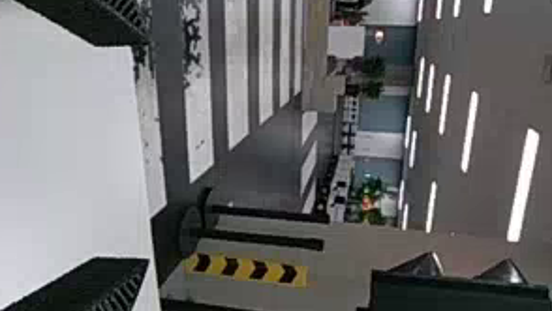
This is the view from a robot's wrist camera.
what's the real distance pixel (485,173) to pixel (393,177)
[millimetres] 9372 millimetres
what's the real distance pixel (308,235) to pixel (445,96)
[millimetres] 6214 millimetres
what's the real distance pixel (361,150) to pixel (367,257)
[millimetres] 12133 millimetres
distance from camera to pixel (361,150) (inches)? 573.5 inches
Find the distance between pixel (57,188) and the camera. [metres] 0.499 metres
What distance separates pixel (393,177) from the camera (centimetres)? 1444.2 centimetres
